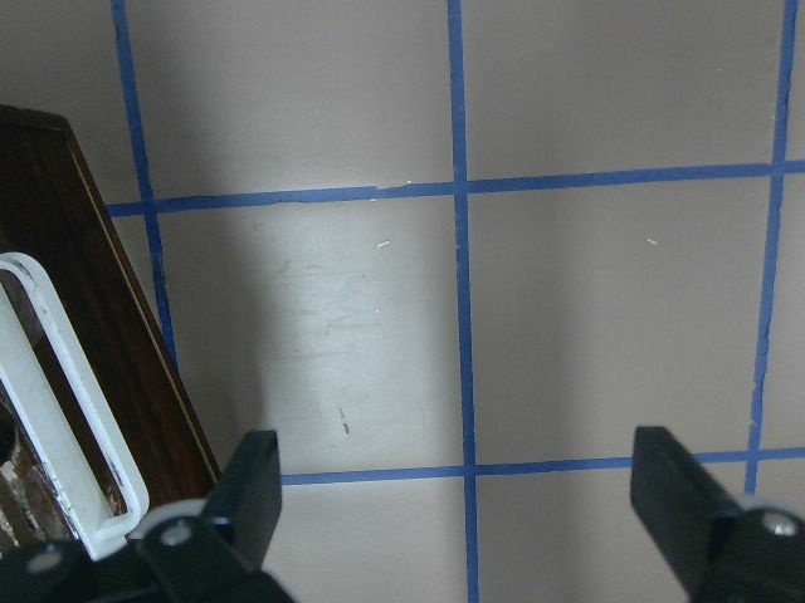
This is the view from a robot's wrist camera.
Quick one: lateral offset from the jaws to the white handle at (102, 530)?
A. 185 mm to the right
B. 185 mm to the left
B
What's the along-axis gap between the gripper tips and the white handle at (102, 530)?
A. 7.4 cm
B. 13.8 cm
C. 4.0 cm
B
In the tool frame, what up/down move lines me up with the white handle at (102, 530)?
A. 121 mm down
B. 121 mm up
A
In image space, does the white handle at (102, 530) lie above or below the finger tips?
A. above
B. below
B
